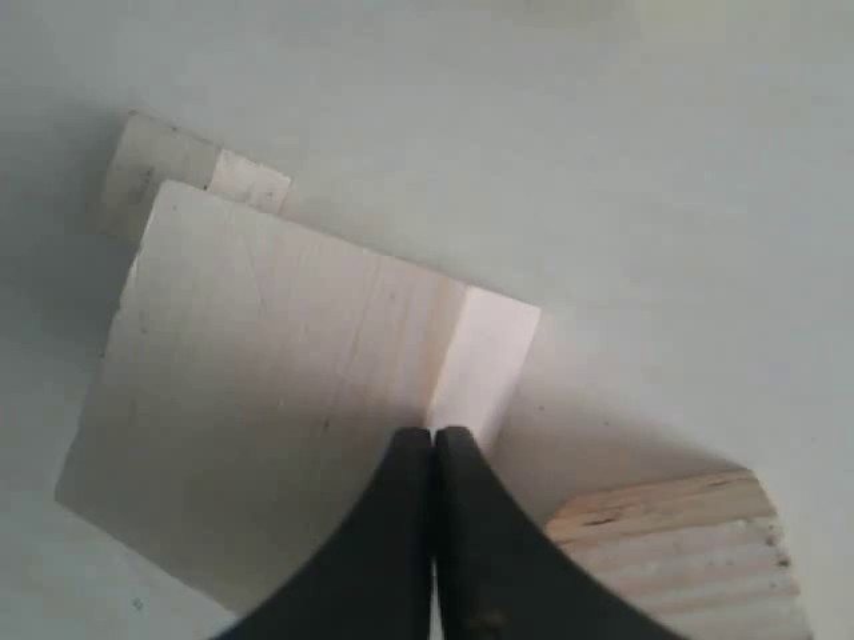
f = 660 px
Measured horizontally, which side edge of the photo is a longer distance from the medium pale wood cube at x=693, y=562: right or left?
left
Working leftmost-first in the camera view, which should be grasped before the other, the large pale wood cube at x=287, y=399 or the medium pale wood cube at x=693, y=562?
the large pale wood cube
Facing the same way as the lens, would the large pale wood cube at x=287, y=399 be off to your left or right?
left
